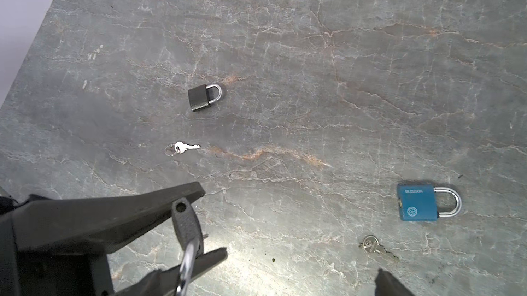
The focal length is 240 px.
Assuming camera axes x right, y up, z forward, what's the position vector of the small key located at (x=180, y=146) with respect to the gripper fingertips, in inches?
Answer:
[-5.1, 2.2, 10.3]
Taking the camera as the origin, where is the dark padlock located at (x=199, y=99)? Express it as x, y, z in inches along x right, y up, z forward.
Answer:
[-4.0, 2.7, 13.7]
